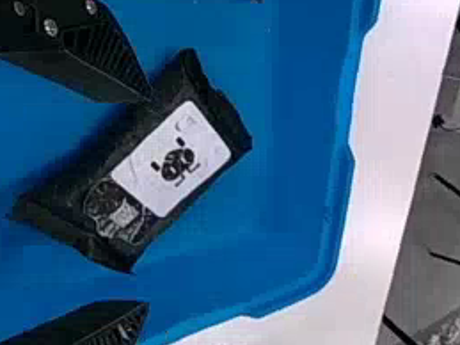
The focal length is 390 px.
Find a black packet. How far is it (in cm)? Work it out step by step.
Pixel: (103, 207)
Opposite edges: (66, 242), (224, 98)
Size in the image = sqrt((224 - 66)^2 + (242 - 98)^2) = 214 px
True size: about 12.8 cm
Depth = focal length * true size / size in the image = 390 * 12.8 / 214 = 23.3 cm
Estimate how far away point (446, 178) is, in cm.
199.8
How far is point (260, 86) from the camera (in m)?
0.286
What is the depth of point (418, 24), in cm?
35.5
